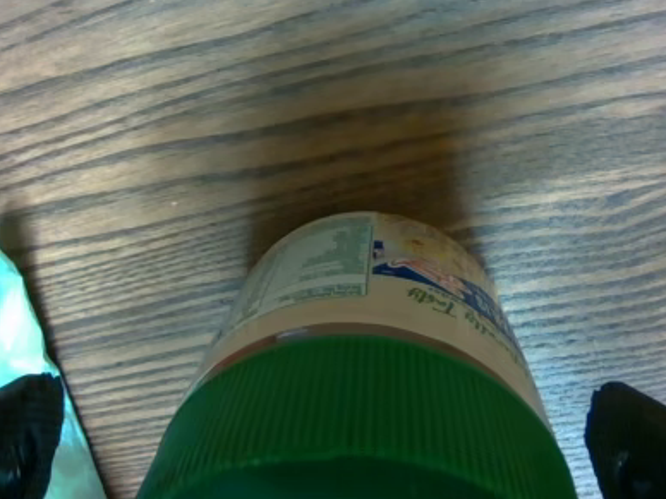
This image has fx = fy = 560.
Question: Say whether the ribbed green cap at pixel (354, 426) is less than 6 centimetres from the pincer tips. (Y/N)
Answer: Y

